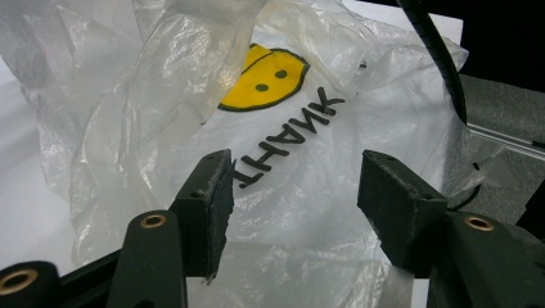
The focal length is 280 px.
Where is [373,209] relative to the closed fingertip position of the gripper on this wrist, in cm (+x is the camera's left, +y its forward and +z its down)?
(-2.5, -1.8, 1.2)

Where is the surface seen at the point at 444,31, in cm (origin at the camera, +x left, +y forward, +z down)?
(-21.7, 35.0, -15.5)

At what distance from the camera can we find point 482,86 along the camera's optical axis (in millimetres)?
1430

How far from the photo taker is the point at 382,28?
0.334 metres

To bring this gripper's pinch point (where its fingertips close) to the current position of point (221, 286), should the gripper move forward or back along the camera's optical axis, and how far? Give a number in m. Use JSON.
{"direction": "forward", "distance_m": 0.037}

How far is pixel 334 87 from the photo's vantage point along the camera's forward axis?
266mm

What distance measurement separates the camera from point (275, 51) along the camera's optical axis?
0.308 meters

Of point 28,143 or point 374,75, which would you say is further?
point 374,75

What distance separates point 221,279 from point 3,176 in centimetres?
17.7

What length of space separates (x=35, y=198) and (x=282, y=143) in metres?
0.175

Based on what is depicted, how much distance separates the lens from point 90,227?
0.172 meters

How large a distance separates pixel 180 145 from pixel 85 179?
0.218 ft

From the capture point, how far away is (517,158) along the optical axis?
112.8 centimetres

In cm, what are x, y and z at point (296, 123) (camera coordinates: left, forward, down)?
(-2.0, 23.4, -2.5)

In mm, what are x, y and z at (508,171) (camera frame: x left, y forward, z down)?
(-925, 1085, 68)

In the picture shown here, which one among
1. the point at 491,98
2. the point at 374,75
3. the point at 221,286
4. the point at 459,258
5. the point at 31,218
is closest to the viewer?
the point at 459,258

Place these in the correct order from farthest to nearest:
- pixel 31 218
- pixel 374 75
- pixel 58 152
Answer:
1. pixel 374 75
2. pixel 58 152
3. pixel 31 218

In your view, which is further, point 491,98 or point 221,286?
point 491,98

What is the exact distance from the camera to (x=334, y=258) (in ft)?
0.530

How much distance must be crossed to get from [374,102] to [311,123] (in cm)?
6.7

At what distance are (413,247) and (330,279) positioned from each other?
0.301ft

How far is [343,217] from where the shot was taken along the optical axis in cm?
17.9

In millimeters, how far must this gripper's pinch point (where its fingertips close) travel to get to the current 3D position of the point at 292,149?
103

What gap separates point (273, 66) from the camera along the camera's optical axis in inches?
11.43

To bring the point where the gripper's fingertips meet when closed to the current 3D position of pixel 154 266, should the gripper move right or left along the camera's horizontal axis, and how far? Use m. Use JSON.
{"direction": "left", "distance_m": 0.033}

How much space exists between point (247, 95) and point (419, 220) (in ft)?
0.686

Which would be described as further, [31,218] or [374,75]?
[374,75]
